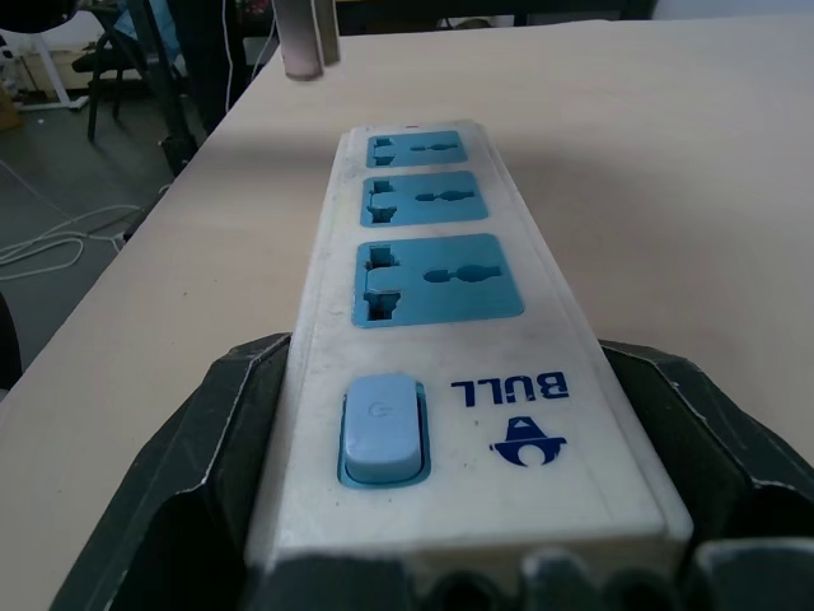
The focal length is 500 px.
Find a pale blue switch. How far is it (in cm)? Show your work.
Position in the image: (382, 425)
Endpoints: (382, 374), (382, 485)
Size in pixels = 485 - 374 = 111 px
True size ~ 1.6 cm
Depth = focal length * true size / size in pixels = 500 * 1.6 / 111 = 7.2 cm
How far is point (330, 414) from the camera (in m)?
0.075
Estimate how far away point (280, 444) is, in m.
0.072
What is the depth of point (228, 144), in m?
0.315
